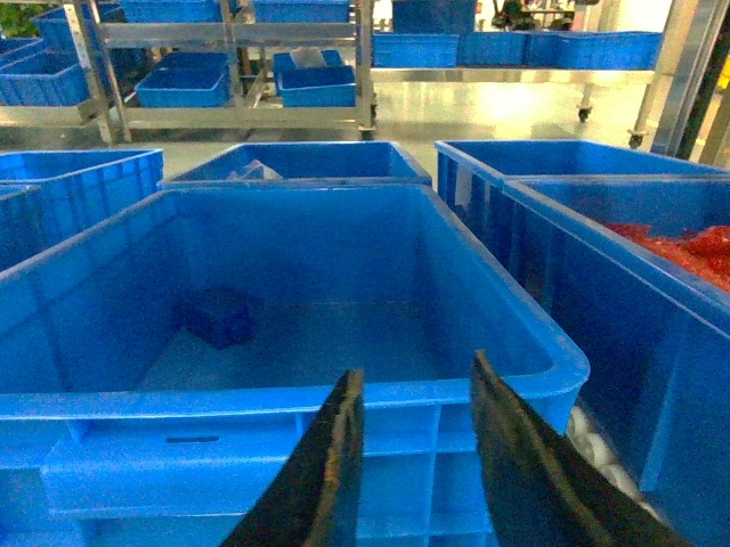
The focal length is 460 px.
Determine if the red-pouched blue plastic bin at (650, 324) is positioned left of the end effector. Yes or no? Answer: no
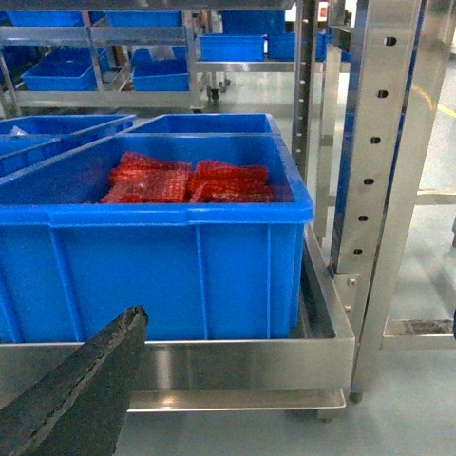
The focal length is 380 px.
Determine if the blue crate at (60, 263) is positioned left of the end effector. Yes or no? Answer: yes
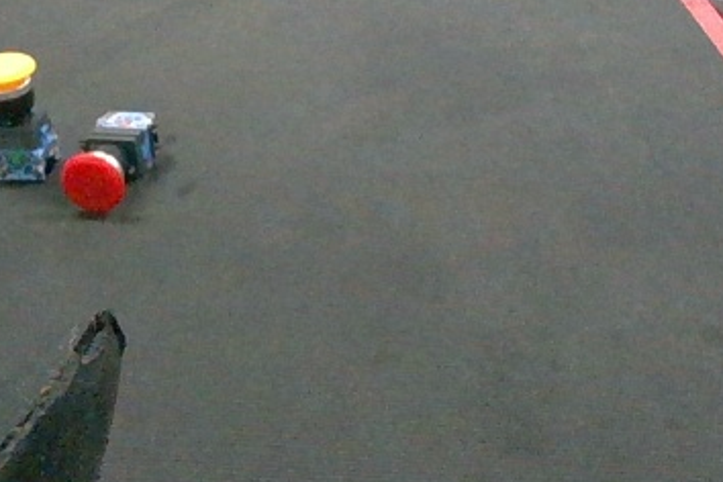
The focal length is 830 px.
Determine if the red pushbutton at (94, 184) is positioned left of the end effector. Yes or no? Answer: yes
